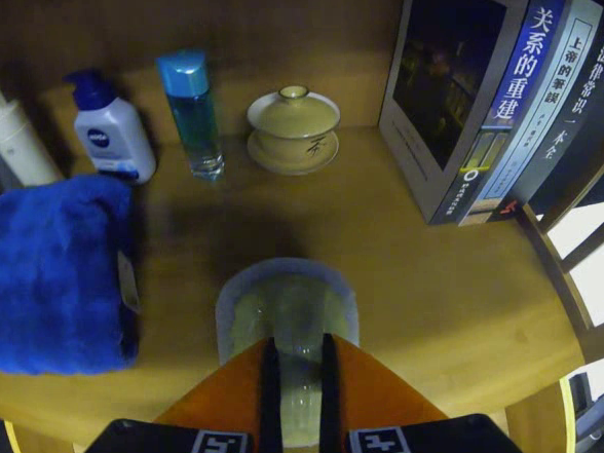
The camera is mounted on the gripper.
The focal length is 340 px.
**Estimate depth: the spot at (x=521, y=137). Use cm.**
About 19.3 cm from the camera.

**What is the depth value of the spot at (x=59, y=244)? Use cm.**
About 18.5 cm.

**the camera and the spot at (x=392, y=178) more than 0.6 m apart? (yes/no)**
no

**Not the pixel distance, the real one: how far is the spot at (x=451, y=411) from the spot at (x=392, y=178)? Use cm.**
That's roughly 25.0 cm.

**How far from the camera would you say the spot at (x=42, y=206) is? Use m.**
Depth: 0.217 m.

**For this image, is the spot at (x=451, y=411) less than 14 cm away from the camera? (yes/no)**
no

